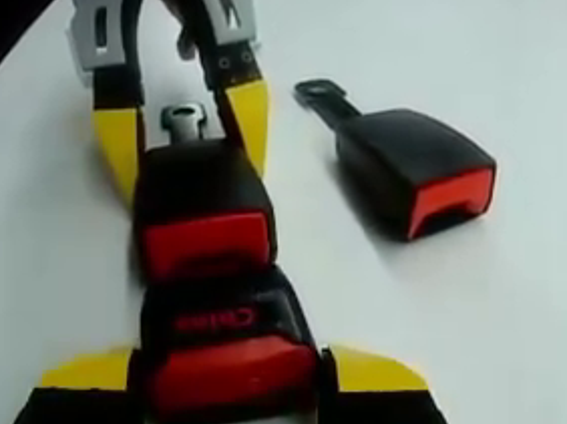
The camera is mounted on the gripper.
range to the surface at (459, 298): 16.1 centimetres
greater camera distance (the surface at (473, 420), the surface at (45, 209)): the surface at (45, 209)
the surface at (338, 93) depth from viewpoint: 27.5 centimetres
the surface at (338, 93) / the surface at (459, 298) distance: 16.4 centimetres
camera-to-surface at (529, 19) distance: 42.4 centimetres
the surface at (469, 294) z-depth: 16.3 centimetres
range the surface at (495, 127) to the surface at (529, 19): 30.2 centimetres
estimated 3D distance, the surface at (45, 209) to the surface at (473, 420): 22.2 centimetres
